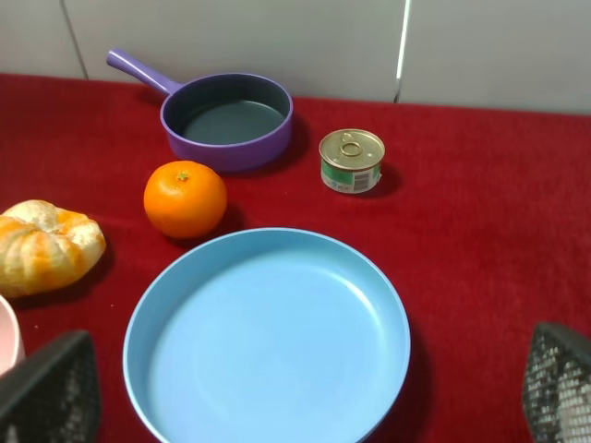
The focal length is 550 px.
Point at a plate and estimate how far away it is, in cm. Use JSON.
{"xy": [278, 342], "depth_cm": 40.8}
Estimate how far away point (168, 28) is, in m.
0.64
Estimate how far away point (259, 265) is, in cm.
45.2
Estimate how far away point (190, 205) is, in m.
0.46
